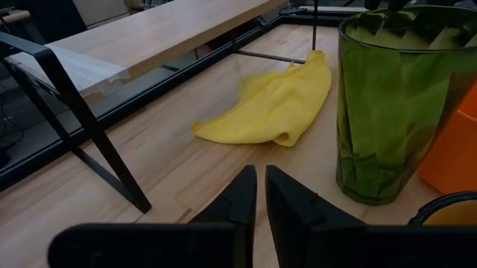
### Compared to the green tumbler, is the yellow cloth @ <272, 115> more to the left or to the right in this photo?
A: right B: left
B: left

### If the robot picked up the green tumbler and carried it over to the yellow cloth @ <272, 115>, would it move up or down in the image?
A: down B: up
A: down

### If the robot picked up the yellow cloth @ <272, 115> and carried it to the green tumbler, would that object end up farther from the camera or closer to it than where it started?
A: closer B: farther
A: closer

